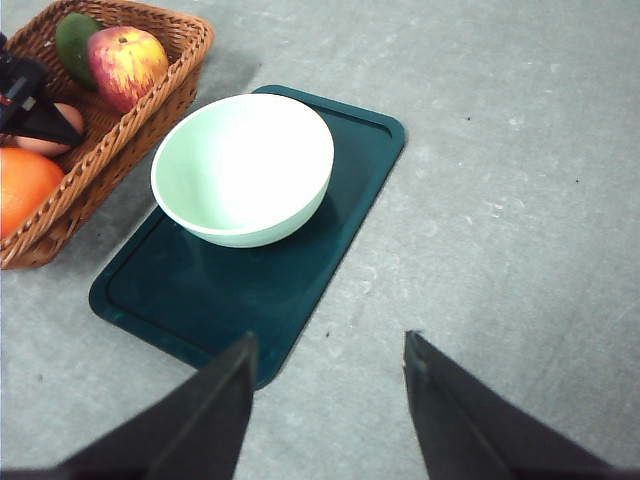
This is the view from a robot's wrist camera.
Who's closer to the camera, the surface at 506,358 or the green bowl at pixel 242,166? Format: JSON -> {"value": "surface at 506,358"}
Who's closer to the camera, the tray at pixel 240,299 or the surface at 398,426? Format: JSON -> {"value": "surface at 398,426"}
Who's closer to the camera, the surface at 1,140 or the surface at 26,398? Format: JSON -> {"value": "surface at 26,398"}
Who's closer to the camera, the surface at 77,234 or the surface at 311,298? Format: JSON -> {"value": "surface at 311,298"}
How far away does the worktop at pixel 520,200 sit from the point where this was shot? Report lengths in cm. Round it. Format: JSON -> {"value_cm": 36}
